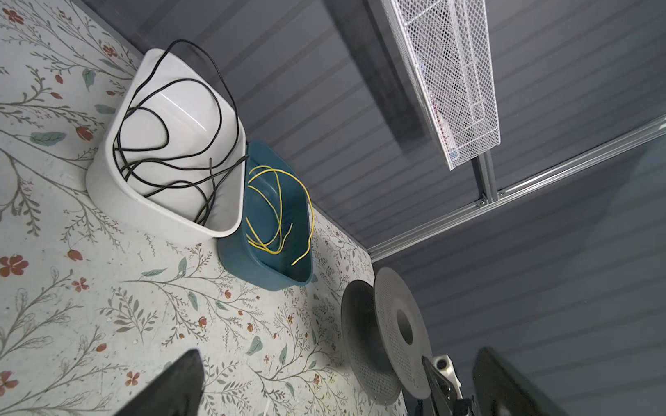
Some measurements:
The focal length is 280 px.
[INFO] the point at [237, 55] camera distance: 19.2 inches
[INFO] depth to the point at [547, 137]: 29.0 inches
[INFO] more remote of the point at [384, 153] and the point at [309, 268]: the point at [384, 153]
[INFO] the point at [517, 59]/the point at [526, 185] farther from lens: the point at [526, 185]
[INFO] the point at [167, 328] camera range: 11.9 inches
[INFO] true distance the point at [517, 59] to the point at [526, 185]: 17.3 inches
